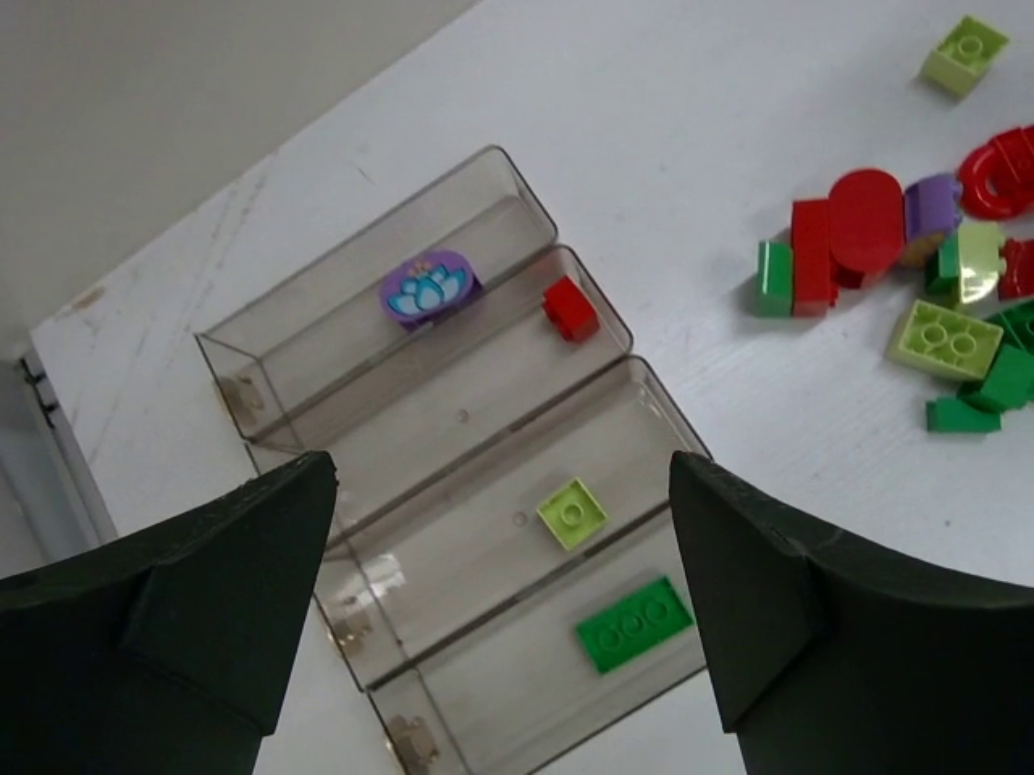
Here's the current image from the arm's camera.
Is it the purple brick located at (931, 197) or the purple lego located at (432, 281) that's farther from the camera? purple lego
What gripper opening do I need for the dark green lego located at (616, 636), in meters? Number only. 0.031
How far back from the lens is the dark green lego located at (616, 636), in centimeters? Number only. 36.7
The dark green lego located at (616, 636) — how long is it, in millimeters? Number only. 62
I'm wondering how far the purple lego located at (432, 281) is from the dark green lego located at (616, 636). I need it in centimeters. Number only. 24.4
